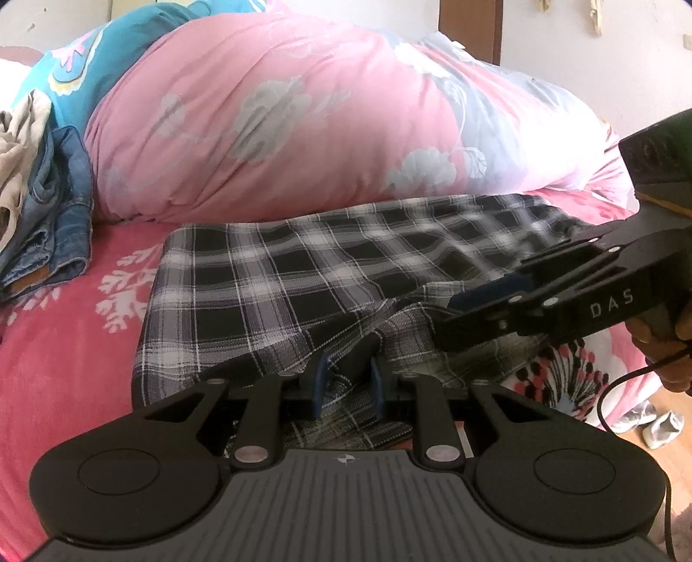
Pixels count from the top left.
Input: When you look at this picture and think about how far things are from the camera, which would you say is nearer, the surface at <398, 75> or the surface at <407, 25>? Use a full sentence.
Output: Comparing how far the surface at <398, 75> and the surface at <407, 25> are from the camera, the nearer is the surface at <398, 75>.
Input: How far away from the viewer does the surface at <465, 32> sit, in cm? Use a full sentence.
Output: The camera sees the surface at <465, 32> at a depth of 186.1 centimeters.
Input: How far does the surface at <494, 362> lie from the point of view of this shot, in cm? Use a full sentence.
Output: Looking through the camera, the surface at <494, 362> is about 17.5 centimeters away.
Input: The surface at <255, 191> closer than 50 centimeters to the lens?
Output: Yep.
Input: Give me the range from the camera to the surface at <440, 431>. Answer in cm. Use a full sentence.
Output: The distance between the lens and the surface at <440, 431> is 6.9 centimeters.
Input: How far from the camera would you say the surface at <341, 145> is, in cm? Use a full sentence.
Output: The estimated depth of the surface at <341, 145> from the camera is 34.0 centimeters.
